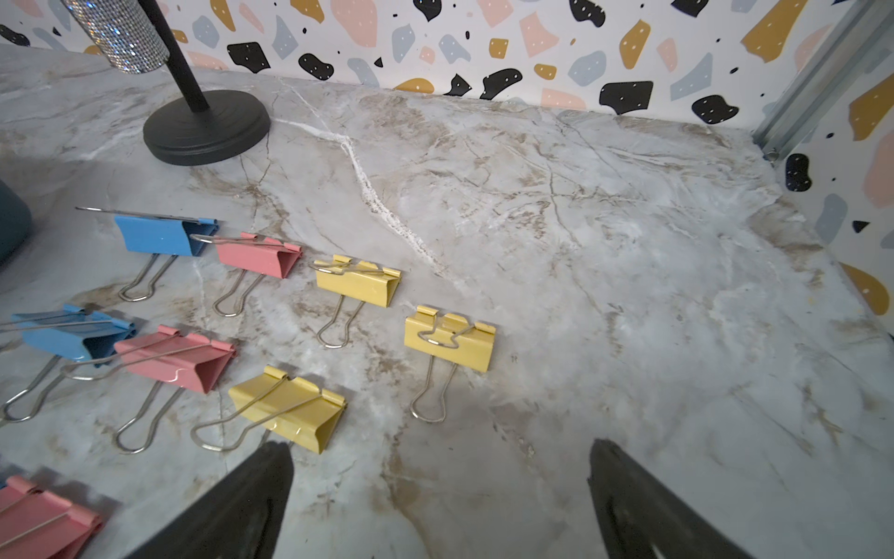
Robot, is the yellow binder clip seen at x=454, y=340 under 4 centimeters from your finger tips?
No.
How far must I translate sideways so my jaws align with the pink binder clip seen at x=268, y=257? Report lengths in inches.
Left 4.6 inches.
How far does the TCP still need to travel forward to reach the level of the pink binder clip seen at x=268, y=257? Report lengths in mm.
128 millimeters.
